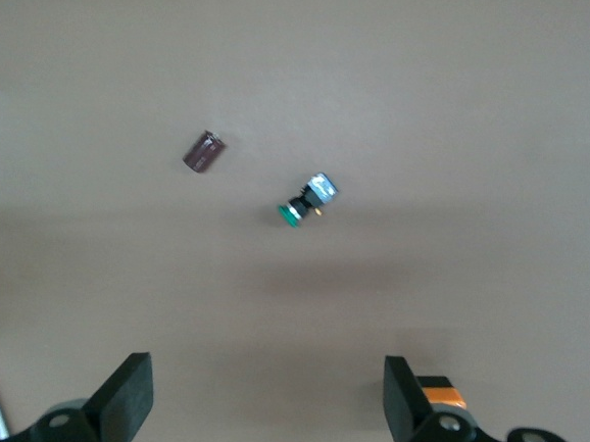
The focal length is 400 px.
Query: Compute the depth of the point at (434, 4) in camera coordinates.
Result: Approx. 0.50 m.
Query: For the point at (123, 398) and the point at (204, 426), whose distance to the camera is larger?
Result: The point at (204, 426).
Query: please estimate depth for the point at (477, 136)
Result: Approx. 0.52 m.
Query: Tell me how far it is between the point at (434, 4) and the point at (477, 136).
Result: Approx. 0.18 m.
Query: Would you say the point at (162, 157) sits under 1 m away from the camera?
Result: Yes.
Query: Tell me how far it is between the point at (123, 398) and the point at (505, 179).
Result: Approx. 0.54 m.
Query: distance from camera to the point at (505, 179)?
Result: Approx. 0.53 m.
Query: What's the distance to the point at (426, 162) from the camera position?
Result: Approx. 0.53 m.
